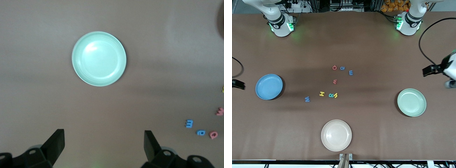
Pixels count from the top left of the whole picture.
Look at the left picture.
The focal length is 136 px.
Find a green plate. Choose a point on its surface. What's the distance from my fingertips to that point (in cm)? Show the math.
Where the fingertips would meet: pixel (104, 136), depth ≈ 16.4 cm
Green plate: pixel (99, 58), depth ≈ 52.2 cm
Ahead = object depth − fingertip depth = 52.2 − 16.4 = 35.8 cm
Right of the fingertips ≈ -4.2 cm
Down from the fingertips ≈ -16.5 cm
Straight-line distance = √(ahead² + right² + down²) = √(35.8² + (-4.2)² + (-16.5)²) = 39.6 cm
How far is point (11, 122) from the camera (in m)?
0.600
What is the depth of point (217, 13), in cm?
48.3
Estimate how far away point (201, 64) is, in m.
0.530
